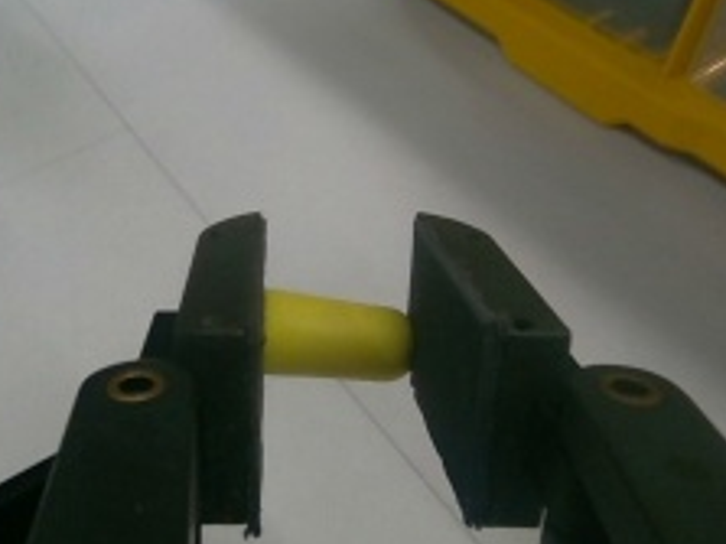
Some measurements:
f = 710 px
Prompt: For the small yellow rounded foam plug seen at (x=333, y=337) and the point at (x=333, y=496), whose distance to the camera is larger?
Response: The point at (x=333, y=496).

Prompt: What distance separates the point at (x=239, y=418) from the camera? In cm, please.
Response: 7.6 centimeters.

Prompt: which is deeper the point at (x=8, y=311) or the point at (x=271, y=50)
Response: The point at (x=271, y=50).

